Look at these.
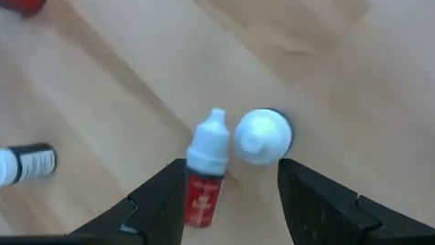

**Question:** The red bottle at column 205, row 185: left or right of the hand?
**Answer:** left

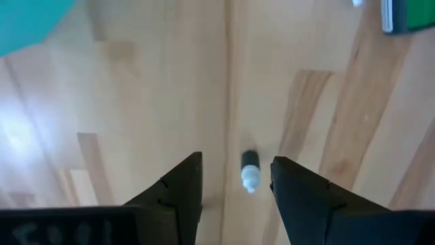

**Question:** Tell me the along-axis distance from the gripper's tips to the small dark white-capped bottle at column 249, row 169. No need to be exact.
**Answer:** 0.08 metres

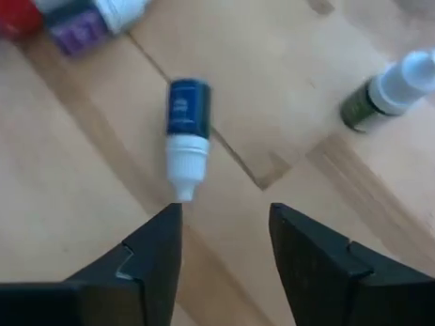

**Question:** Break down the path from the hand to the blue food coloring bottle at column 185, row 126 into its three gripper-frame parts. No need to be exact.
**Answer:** 0.02 metres left; 0.03 metres up; 0.02 metres forward

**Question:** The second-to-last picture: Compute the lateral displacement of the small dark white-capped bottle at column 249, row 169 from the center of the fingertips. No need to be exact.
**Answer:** 0.02 metres right

